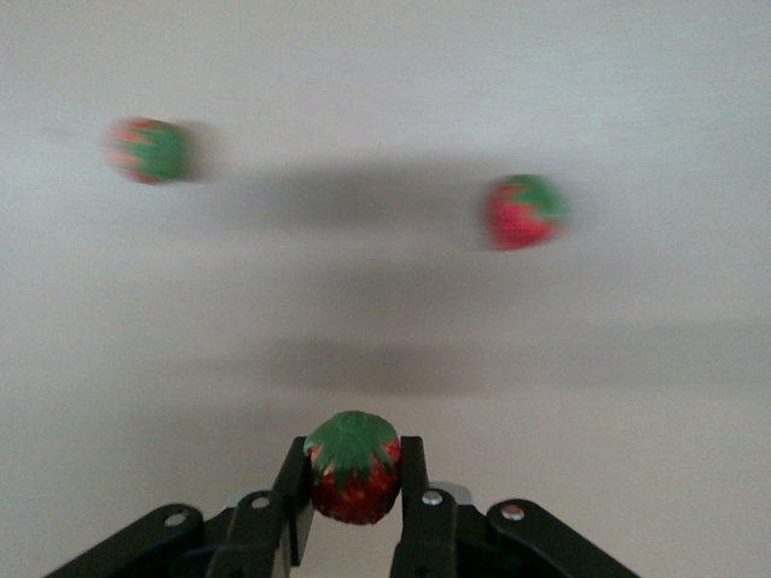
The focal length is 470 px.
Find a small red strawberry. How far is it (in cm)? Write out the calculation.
Position in the image: (354, 450)
Edges: (346, 412), (364, 524)
Size in pixels = √((364 − 346)² + (524 − 412)²) = 113 px
Real size ≈ 3.3 cm
Distance from the camera = focal length × real size / size in pixels = 470 × 3.3 / 113 = 13.7 cm
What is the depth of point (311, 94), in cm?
22.3
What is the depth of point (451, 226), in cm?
23.2
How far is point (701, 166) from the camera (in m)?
0.207
